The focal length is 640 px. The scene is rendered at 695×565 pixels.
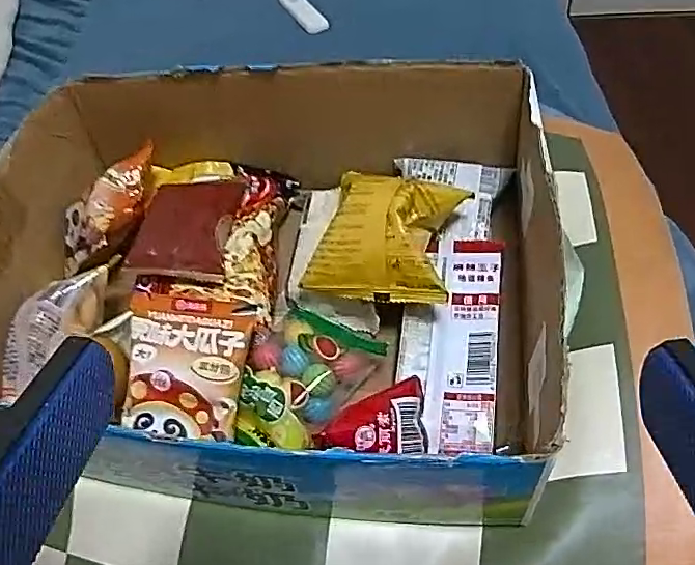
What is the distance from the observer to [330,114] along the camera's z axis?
400mm

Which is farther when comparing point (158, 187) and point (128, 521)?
point (158, 187)

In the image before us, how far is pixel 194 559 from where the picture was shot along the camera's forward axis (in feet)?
1.061

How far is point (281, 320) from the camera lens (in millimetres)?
380

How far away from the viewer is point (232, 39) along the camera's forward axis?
114.7 centimetres

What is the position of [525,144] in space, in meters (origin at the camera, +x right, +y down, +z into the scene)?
(0.105, -0.079, 0.362)

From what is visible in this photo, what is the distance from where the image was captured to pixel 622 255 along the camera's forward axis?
361 millimetres

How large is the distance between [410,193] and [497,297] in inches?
3.06

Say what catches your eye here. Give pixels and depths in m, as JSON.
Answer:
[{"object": "yellow packet", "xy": [380, 239], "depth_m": 0.341}, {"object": "red-and-white sunflower seed pack", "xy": [187, 358], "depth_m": 0.339}]

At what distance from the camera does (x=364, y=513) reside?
0.303 m

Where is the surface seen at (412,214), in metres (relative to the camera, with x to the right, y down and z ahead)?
(0.036, -0.038, 0.353)

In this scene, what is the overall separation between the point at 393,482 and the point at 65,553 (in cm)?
21.4

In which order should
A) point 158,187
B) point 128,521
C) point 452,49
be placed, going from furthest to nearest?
point 452,49 > point 158,187 > point 128,521

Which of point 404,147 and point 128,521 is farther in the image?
point 404,147

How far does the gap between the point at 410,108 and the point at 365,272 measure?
0.114 metres

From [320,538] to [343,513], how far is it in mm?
24

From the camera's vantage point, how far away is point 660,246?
1.189ft

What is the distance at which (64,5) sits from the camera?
1.247m
